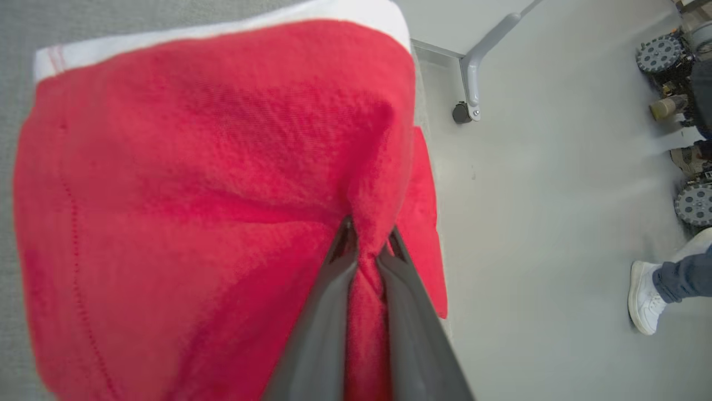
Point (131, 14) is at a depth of 18 centimeters.
